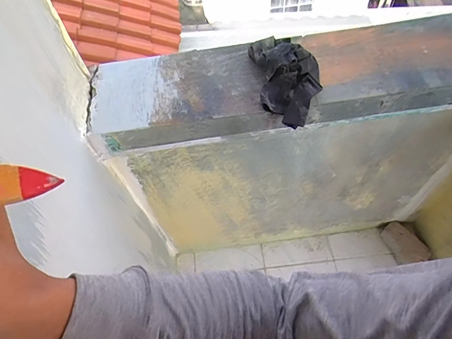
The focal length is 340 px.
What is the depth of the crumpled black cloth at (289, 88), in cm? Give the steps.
Edge pixels: (286, 39), (286, 126)
Actual span: about 18.2 cm
Apparent span = 126 - 39 = 87 px
Depth = focal length * actual span / apparent span = 340 * 18.2 / 87 = 71.1 cm
